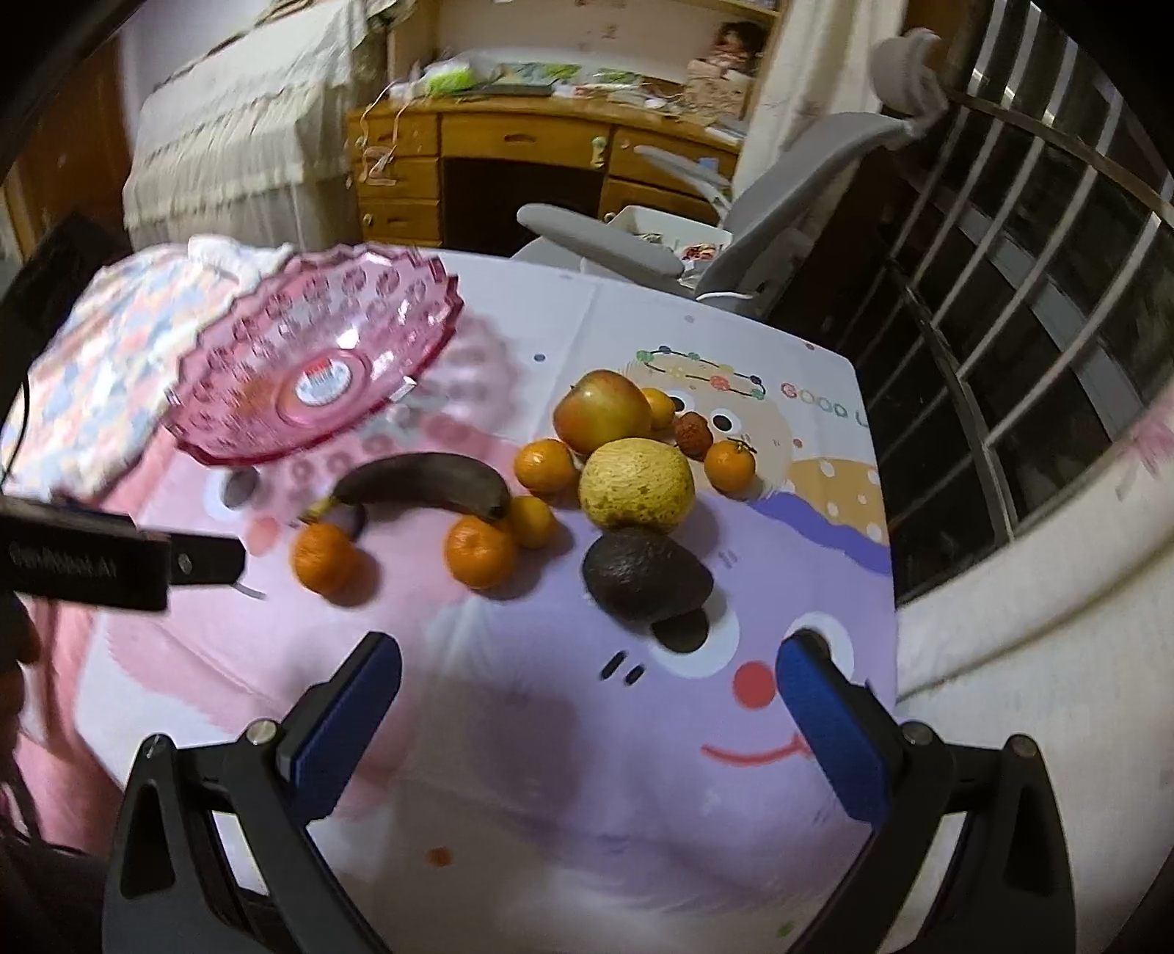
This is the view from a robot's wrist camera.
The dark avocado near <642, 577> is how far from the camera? Roughly 9.7 in.
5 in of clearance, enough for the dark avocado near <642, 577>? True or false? true
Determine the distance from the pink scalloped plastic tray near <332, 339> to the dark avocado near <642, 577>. approx 14.6 in
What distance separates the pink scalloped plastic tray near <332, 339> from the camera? About 14.6 in.
